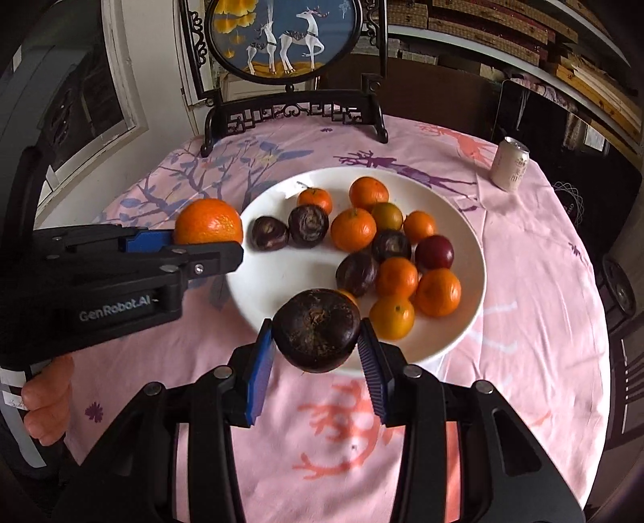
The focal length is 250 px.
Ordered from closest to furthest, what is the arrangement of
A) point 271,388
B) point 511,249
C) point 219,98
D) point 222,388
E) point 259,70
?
point 222,388, point 271,388, point 511,249, point 259,70, point 219,98

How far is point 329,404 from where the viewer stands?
168 millimetres

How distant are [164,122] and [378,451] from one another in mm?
1561

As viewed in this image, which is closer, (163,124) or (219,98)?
(219,98)

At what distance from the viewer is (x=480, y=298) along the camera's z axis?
181 millimetres

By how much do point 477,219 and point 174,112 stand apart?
150.8 centimetres

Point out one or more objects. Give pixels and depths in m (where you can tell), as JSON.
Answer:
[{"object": "dark purple fruit", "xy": [316, 329], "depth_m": 0.107}, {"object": "tabletop", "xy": [535, 281]}]

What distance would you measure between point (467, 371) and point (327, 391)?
122 mm

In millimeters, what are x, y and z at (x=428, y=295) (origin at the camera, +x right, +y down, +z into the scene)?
(90, 27, 188)

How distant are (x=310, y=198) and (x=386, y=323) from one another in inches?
6.23

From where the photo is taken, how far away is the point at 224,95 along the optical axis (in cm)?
116.9

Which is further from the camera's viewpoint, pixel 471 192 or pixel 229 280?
pixel 471 192

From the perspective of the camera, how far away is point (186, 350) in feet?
0.65

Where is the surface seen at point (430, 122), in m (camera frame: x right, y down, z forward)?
(0.500, -0.630, 0.900)

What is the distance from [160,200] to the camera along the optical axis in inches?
14.20

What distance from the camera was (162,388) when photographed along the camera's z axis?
0.208ft

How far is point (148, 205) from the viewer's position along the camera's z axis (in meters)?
0.36

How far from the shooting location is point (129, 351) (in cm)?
19.1
